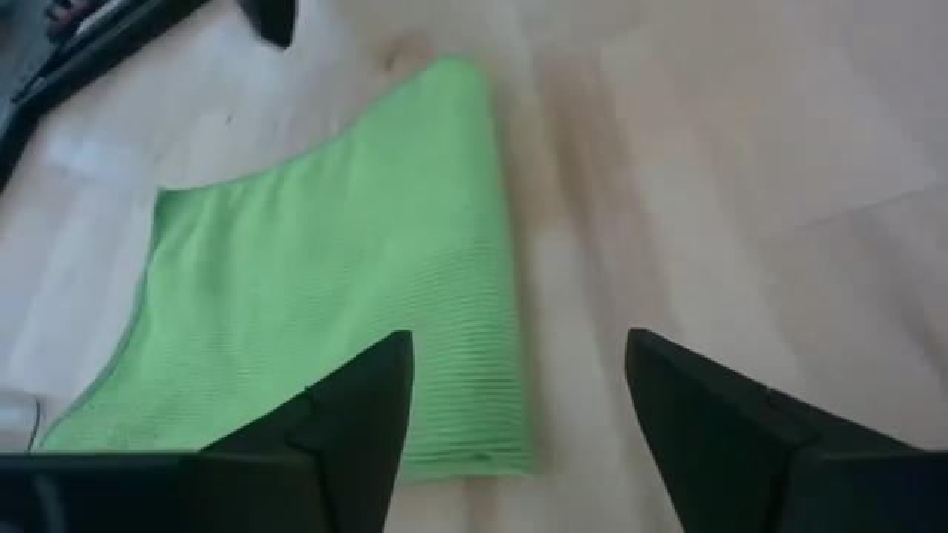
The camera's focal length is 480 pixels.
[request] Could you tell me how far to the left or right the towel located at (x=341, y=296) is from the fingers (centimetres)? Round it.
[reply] 6 centimetres left.
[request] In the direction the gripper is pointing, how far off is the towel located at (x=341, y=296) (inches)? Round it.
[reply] Around 3 inches.
